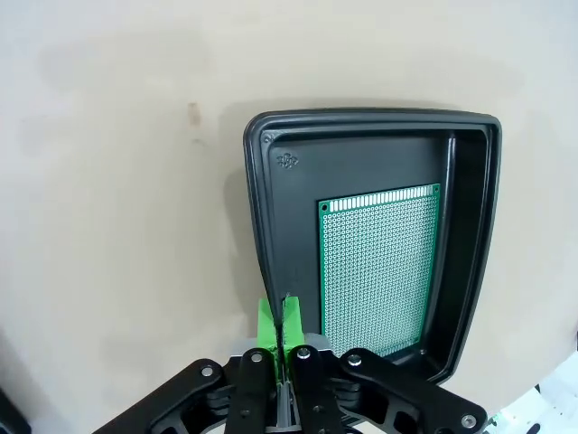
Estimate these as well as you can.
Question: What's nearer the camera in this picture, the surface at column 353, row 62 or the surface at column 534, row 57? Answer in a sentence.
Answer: Measured from the camera, the closer of the surface at column 353, row 62 and the surface at column 534, row 57 is the surface at column 353, row 62.

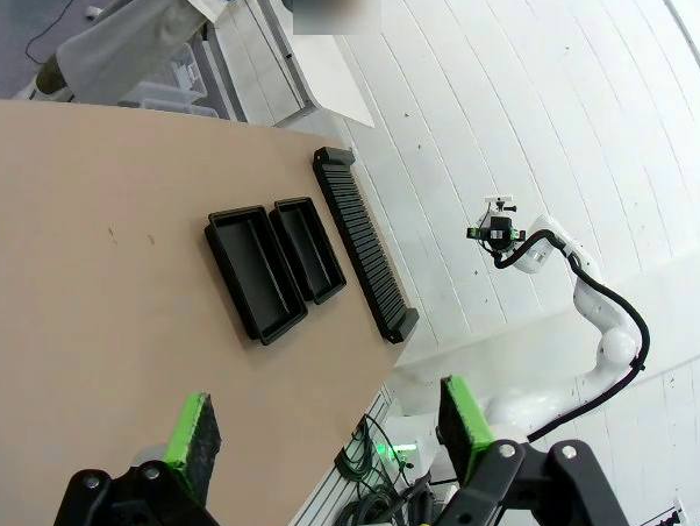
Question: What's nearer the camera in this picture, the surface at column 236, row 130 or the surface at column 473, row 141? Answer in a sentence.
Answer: Measured from the camera, the closer of the surface at column 236, row 130 and the surface at column 473, row 141 is the surface at column 236, row 130.

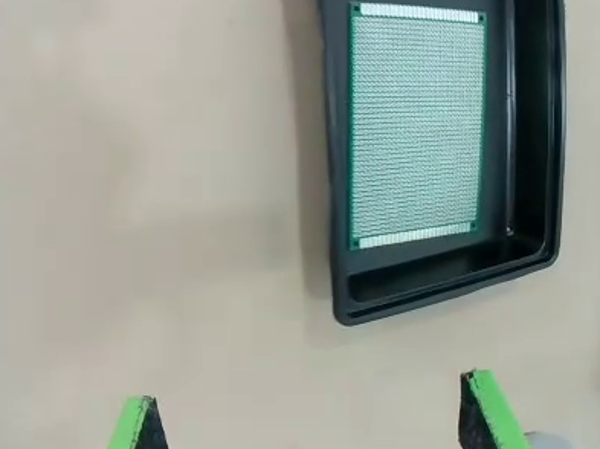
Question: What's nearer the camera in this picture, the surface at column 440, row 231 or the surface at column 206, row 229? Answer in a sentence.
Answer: Measured from the camera, the closer of the surface at column 440, row 231 and the surface at column 206, row 229 is the surface at column 206, row 229.

